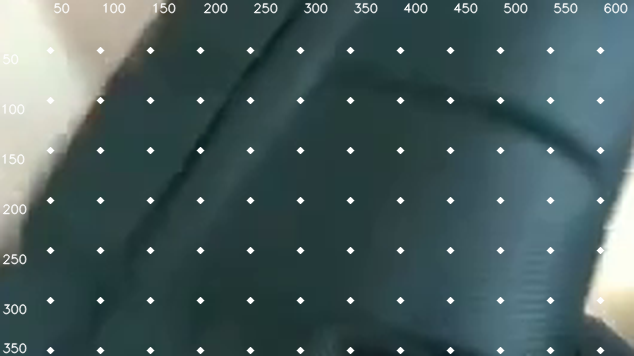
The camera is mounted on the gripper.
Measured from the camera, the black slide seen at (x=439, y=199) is 10.8 cm away.
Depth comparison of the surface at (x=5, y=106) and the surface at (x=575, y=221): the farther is the surface at (x=5, y=106).
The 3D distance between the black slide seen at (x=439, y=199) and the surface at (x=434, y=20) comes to 3.4 cm.
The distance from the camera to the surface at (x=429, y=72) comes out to 12.1 cm.
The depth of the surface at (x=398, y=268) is 10.6 cm.
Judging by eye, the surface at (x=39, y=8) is 18.6 cm from the camera.
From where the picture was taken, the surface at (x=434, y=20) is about 12.7 cm away.
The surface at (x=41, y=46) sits 18.7 cm from the camera.
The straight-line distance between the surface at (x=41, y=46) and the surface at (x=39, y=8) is 0.8 cm.
